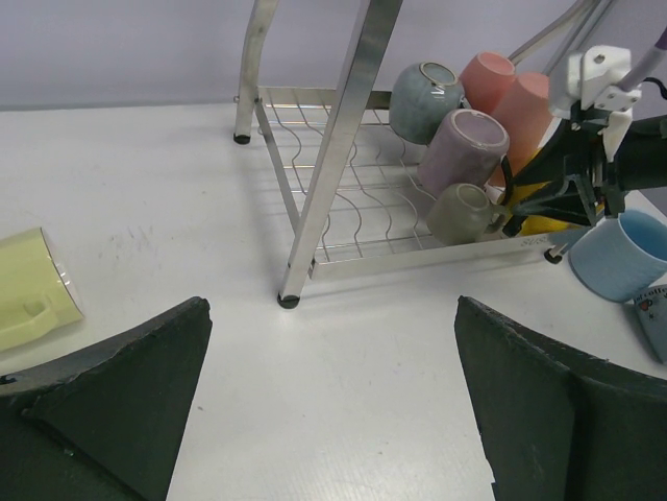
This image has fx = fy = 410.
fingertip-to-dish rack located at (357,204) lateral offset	0.028 m to the right
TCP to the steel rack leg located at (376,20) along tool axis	0.154 m
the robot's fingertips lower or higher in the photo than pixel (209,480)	Higher
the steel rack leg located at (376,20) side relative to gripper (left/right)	Right
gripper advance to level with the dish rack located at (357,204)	0.318 m
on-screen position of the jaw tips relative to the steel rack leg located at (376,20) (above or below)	Below
